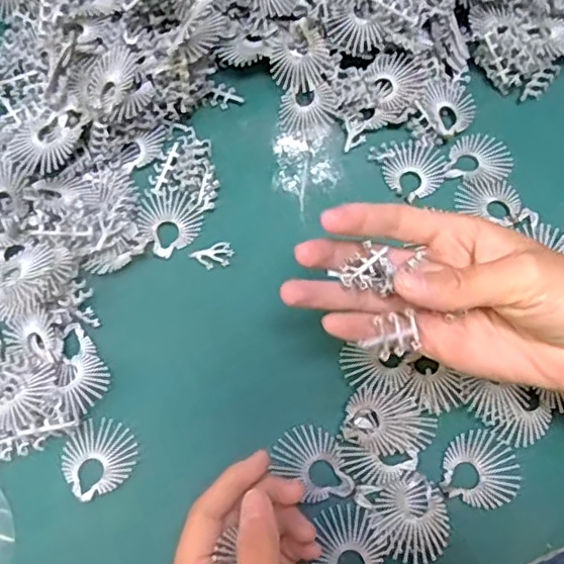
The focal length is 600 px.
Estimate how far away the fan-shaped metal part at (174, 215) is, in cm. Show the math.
Edges: (166, 188), (166, 259)
True size ≈ 4.6 cm
Apparent size = 259 − 188 = 71 px
Depth = focal length × true size / apparent size = 600 × 4.6 / 71 = 38.9 cm
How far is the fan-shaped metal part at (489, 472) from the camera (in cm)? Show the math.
Edges: (442, 469), (520, 469)
True size ≈ 4.3 cm
Apparent size = 520 − 442 = 78 px
Depth = focal length × true size / apparent size = 600 × 4.3 / 78 = 33.1 cm
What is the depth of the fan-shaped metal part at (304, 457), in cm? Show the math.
Edges: (270, 464), (343, 464)
True size ≈ 4.1 cm
Apparent size = 343 − 270 = 73 px
Depth = focal length × true size / apparent size = 600 × 4.1 / 73 = 33.7 cm
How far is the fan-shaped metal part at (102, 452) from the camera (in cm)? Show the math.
Edges: (88, 418), (88, 502)
True size ≈ 4.7 cm
Apparent size = 502 − 418 = 84 px
Depth = focal length × true size / apparent size = 600 × 4.7 / 84 = 33.6 cm
